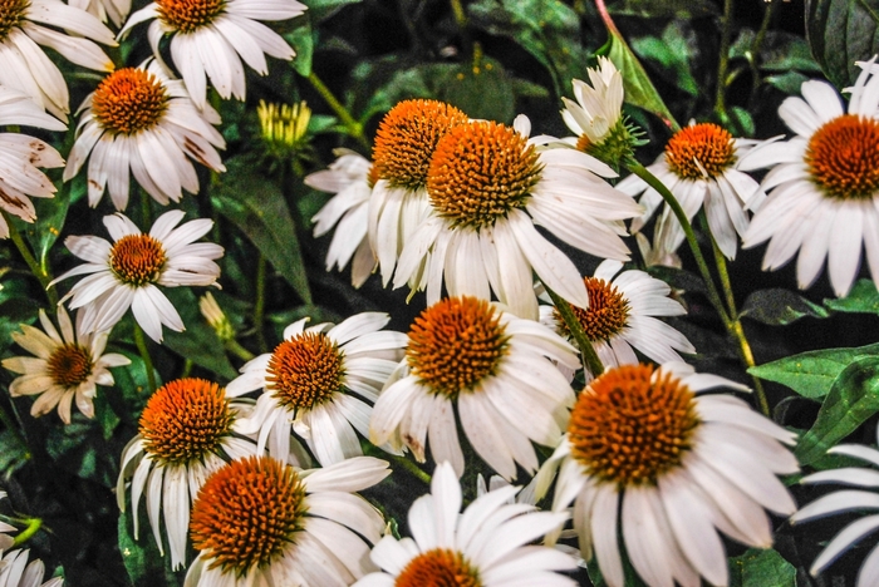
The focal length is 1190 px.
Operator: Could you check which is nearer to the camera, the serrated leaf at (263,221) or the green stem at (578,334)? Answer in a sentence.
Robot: That's the green stem.
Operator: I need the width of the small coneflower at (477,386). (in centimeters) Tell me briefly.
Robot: Somewhere near 7.4 centimetres.
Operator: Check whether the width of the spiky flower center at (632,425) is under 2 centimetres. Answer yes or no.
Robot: No.
